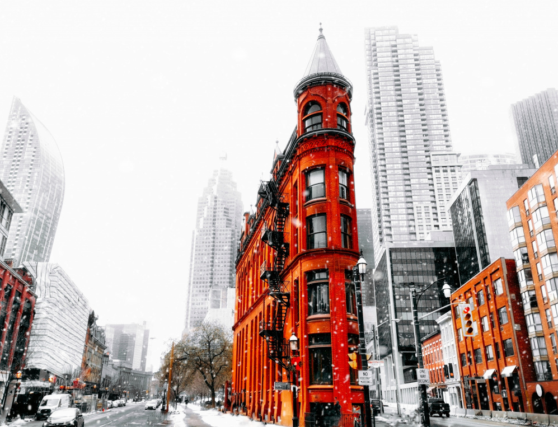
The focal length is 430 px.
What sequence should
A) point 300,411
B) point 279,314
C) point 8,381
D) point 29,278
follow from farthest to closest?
point 29,278
point 8,381
point 279,314
point 300,411

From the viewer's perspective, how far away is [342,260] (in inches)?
1114

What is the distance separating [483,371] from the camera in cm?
5899

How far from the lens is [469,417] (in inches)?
2159

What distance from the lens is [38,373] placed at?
69.4 metres

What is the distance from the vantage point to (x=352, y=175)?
3096cm

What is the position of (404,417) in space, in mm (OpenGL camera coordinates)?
(14243, -23202, -48510)

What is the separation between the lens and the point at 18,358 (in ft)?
178

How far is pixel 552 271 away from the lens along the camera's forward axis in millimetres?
48175

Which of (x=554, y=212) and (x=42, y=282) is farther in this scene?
(x=42, y=282)

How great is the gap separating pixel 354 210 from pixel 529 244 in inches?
1342

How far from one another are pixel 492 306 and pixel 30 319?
213ft

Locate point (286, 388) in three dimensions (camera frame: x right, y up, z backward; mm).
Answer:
(468, -10402, -25438)

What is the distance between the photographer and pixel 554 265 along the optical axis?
48332mm

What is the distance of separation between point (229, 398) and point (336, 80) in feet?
143

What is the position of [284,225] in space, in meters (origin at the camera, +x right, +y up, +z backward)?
(0.47, -1.03, -35.88)

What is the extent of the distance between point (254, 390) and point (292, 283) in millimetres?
16052

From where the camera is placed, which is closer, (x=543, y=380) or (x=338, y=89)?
(x=338, y=89)

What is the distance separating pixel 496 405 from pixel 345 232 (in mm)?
42315

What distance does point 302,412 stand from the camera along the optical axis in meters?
25.8

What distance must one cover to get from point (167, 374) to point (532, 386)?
58.3 metres

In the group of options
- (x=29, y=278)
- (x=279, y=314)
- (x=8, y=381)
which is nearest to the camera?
(x=279, y=314)

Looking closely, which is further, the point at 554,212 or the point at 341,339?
the point at 554,212
